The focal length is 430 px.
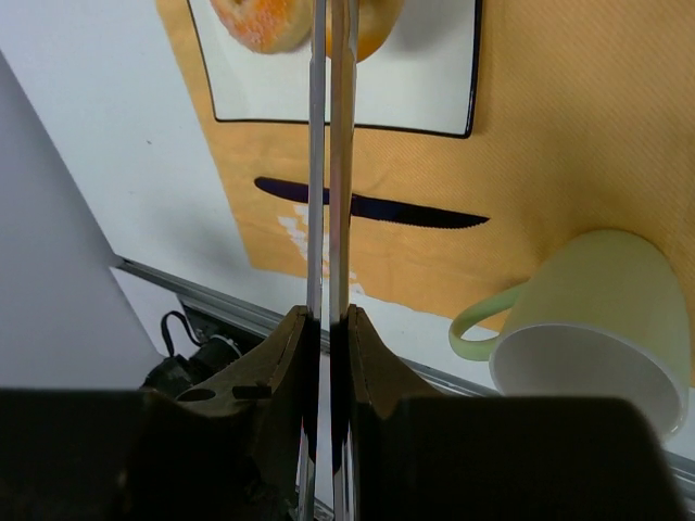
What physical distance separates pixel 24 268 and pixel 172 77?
46.8cm

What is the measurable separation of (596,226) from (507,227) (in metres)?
0.05

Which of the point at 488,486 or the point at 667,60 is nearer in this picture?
the point at 488,486

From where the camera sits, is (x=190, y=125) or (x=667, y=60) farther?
(x=190, y=125)

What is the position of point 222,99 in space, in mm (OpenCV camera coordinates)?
(-99, -133, 334)

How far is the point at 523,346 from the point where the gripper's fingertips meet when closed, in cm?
12.3

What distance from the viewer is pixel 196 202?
18.96 inches

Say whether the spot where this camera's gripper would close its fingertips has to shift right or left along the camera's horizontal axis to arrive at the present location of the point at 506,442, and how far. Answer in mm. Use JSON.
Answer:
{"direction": "right", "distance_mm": 18}

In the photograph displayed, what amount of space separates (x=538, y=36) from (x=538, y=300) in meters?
0.13

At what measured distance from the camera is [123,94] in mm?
443

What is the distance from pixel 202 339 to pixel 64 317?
253 millimetres

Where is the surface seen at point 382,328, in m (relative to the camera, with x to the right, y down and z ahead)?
(0.035, 0.060, 0.421)

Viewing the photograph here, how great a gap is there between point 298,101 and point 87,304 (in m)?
0.64

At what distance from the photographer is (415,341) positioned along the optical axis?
0.40m

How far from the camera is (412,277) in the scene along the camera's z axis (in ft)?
1.16

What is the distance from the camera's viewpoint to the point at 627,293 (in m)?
0.19

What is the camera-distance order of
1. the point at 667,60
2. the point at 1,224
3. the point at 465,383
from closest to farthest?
the point at 667,60
the point at 465,383
the point at 1,224

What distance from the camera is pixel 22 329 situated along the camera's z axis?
0.67m

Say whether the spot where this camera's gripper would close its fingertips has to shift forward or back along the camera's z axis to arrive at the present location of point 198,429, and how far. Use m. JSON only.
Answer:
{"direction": "back", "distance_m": 0.105}

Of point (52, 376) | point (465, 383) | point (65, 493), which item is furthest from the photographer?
point (52, 376)

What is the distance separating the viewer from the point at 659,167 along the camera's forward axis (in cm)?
21.2

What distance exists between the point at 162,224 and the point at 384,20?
0.45 metres

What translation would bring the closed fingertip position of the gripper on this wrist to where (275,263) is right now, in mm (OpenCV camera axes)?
(-71, -21, 306)

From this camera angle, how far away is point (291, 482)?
0.319ft

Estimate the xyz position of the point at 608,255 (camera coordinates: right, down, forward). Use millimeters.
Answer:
(136, -6, 220)

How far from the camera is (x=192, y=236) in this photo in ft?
1.74
